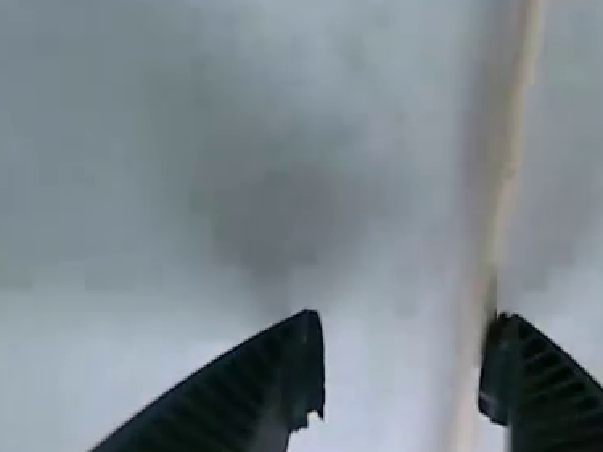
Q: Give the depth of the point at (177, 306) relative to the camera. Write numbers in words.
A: Six inches.
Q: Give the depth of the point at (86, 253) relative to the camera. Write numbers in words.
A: Five inches.
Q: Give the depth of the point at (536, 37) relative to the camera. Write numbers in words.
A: Five inches.
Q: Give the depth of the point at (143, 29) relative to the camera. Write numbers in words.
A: Five inches.
